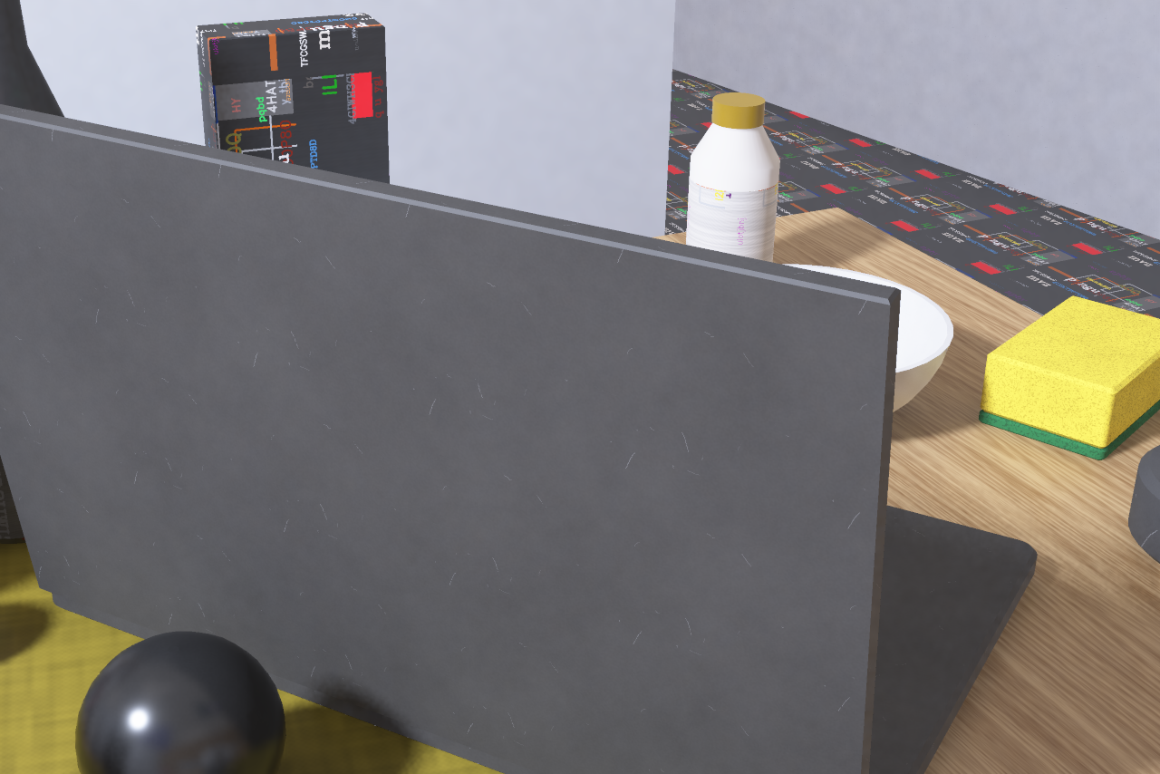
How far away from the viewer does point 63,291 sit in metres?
0.552

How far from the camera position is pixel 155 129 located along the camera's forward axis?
3.761ft

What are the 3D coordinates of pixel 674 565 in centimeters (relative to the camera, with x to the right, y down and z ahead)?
(2.8, 5.2, 47.9)

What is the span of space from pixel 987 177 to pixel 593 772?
373.3 cm

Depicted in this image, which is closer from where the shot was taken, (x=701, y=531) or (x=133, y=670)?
(x=701, y=531)

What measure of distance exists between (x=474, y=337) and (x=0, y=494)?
1.009ft

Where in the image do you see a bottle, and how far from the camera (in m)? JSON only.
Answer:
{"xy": [734, 181], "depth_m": 0.938}

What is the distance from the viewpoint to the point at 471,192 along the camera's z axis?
1280 millimetres

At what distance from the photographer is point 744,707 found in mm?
495

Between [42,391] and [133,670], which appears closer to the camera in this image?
[133,670]

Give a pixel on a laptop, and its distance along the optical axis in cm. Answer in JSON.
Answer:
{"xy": [478, 465], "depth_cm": 49.7}

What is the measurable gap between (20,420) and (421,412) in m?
0.190

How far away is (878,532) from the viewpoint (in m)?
0.439

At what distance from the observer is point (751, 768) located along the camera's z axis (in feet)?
1.664

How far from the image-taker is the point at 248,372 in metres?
0.527

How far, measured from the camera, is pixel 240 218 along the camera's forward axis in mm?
493

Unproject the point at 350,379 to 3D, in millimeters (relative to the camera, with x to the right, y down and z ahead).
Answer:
(-71, -2, 505)

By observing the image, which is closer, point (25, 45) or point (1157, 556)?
point (1157, 556)
